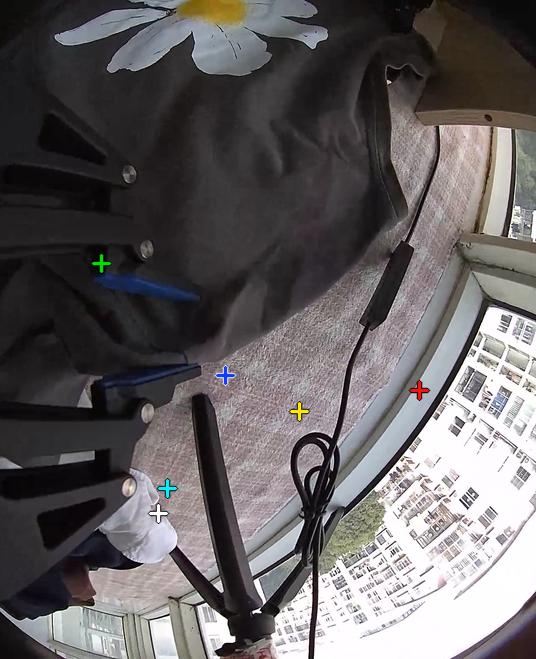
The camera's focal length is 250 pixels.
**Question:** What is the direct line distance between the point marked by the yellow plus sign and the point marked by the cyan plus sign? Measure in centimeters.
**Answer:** 11.5 cm

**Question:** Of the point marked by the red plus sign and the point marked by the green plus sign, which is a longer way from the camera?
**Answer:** The point marked by the red plus sign

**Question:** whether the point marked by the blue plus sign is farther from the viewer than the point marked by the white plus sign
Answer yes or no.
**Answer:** No

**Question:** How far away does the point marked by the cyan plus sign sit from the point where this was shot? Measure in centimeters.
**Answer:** 15.2 cm

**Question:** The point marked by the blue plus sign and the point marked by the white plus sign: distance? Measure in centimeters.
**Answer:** 14.9 cm

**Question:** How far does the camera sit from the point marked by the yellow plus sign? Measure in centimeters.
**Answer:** 15.5 cm

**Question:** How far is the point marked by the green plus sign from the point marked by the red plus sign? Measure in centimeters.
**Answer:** 21.0 cm

